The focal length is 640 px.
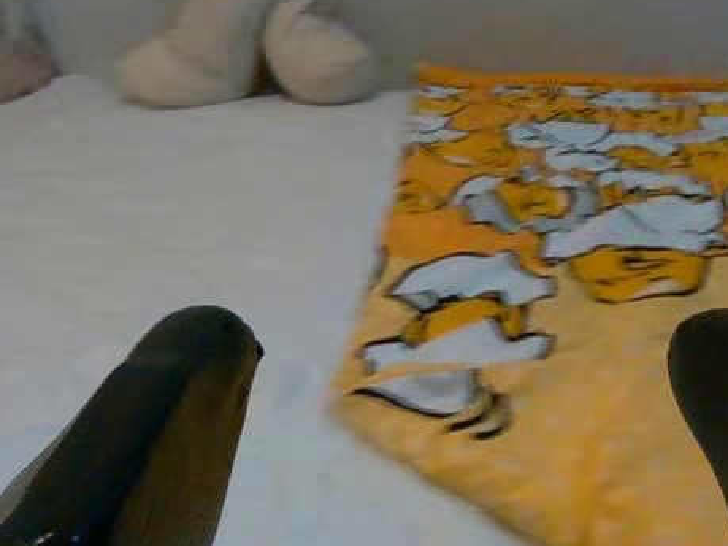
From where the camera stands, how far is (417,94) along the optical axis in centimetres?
115.3

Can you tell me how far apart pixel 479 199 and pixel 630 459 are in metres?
0.40

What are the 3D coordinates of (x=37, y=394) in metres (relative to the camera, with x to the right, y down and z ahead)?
(-0.217, 0.082, 0.448)

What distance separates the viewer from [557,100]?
1107 millimetres

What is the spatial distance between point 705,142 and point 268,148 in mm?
622

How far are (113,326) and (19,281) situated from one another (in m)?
0.13

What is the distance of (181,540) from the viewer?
0.07m

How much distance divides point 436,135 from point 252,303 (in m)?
0.48

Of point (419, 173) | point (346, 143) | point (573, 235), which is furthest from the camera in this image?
point (346, 143)

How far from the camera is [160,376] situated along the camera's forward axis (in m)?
0.08

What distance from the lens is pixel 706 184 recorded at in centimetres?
73.4

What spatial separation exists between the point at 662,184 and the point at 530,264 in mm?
288

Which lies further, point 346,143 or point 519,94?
point 519,94

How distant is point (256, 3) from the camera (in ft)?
3.69

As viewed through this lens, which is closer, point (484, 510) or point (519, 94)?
point (484, 510)

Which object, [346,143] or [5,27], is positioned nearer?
[346,143]

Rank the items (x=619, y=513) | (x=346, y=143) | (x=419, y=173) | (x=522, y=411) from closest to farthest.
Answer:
(x=619, y=513), (x=522, y=411), (x=419, y=173), (x=346, y=143)

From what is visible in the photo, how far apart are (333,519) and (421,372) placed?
4.66 inches

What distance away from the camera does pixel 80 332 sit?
51.7 centimetres

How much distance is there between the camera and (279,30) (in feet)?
3.71

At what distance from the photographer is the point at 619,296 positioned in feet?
1.65

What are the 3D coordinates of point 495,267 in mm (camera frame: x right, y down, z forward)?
(117, -4, 562)

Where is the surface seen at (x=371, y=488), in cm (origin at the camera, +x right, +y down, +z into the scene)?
(0.5, 12.0, 35.6)
